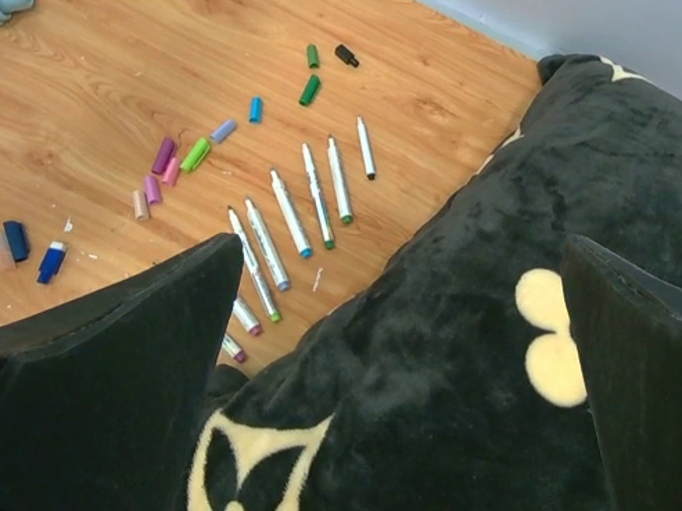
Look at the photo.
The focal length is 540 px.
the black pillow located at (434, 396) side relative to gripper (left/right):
Right.
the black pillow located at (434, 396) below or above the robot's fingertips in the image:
Below.
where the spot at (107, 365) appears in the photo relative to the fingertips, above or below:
Below.
